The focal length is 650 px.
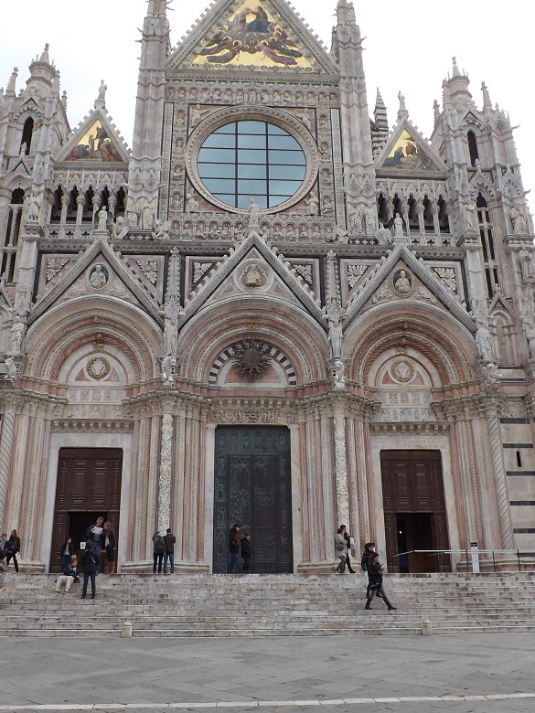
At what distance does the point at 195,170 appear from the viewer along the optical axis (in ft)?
83.6

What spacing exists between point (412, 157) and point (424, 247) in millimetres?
5035

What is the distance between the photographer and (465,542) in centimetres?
2069

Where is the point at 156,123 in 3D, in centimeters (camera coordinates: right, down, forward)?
(-436, -915, 2553)

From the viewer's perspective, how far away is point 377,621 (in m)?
12.7

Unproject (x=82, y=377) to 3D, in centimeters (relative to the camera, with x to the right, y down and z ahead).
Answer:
(-625, 73, 2187)

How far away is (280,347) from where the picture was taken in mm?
22581

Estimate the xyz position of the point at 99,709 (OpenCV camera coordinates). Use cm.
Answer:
(-159, 334, 610)

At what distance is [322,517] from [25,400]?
32.8ft

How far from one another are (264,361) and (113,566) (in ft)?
26.8

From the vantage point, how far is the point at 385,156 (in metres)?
26.5

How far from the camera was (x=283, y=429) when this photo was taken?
22.0m

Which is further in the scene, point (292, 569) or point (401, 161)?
point (401, 161)

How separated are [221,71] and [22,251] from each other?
11.3 meters

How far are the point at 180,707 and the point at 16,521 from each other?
14551 millimetres

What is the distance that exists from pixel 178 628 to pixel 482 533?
11.6 m

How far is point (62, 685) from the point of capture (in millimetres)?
7216

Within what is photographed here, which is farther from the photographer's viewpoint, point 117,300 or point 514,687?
point 117,300

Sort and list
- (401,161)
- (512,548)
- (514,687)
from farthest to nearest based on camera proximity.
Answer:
1. (401,161)
2. (512,548)
3. (514,687)

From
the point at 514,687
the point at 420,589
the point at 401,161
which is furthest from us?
the point at 401,161

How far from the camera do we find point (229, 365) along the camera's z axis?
2246cm

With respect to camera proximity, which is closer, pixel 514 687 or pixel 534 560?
pixel 514 687

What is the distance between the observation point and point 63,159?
25.2 m
